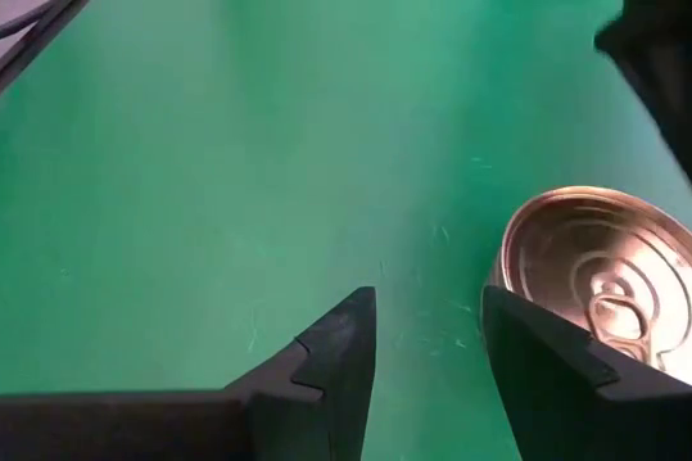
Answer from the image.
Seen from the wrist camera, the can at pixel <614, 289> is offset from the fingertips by 7.3 cm right.
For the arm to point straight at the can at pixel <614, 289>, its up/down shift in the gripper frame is 2.1 cm down.
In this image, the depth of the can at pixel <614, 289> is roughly 15.9 cm.
